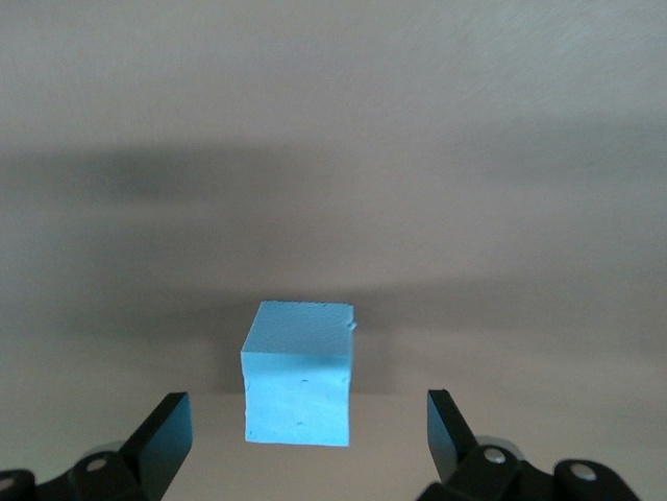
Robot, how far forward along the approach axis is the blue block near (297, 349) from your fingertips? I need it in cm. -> 5 centimetres.
